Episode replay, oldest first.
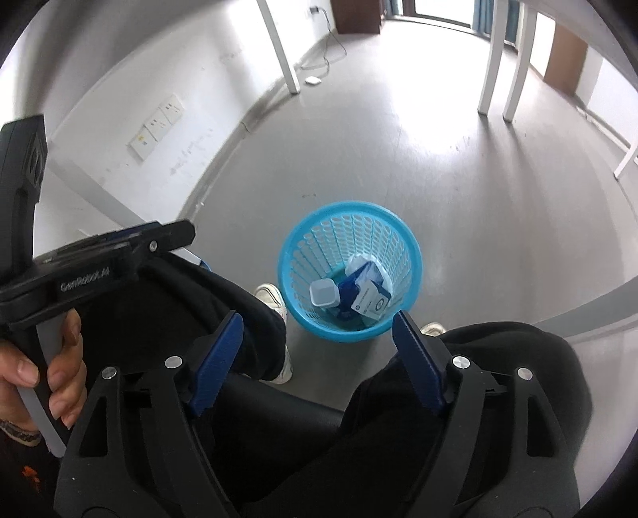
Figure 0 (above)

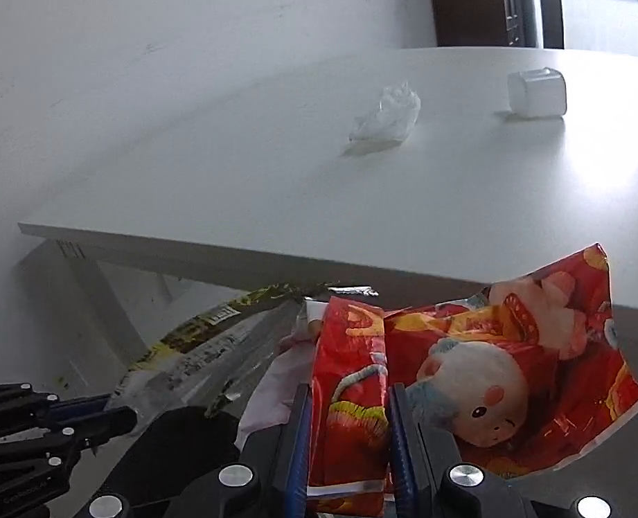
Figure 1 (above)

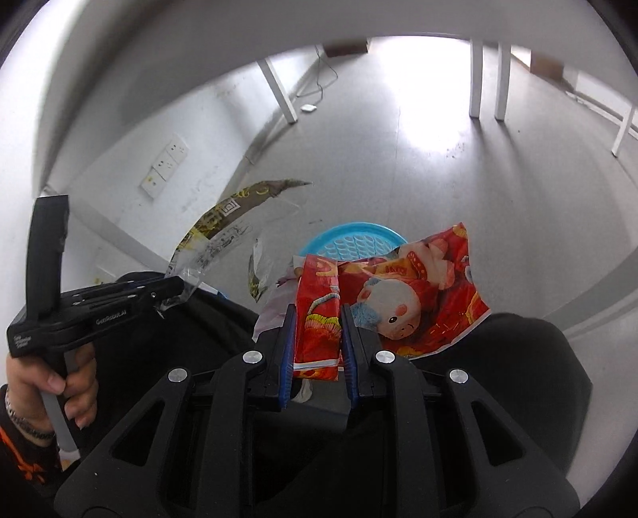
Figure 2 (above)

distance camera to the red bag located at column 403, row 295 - 14.1 cm
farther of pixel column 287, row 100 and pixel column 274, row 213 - pixel column 287, row 100
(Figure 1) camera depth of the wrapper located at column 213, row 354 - 25.1 cm
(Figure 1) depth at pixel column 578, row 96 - 53.4 cm
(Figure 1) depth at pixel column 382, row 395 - 11.7 cm
